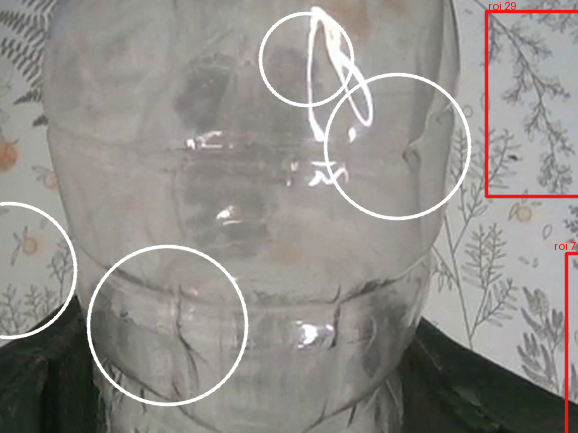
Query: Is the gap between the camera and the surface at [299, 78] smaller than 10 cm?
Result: Yes.
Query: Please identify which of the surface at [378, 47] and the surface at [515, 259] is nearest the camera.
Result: The surface at [378, 47].
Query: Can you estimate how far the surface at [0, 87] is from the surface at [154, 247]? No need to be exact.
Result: 36 cm.
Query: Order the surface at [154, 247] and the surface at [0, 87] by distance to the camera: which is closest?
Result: The surface at [154, 247].
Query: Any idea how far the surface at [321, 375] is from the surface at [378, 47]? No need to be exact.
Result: 4 cm.
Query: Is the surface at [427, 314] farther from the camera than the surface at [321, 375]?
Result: Yes.
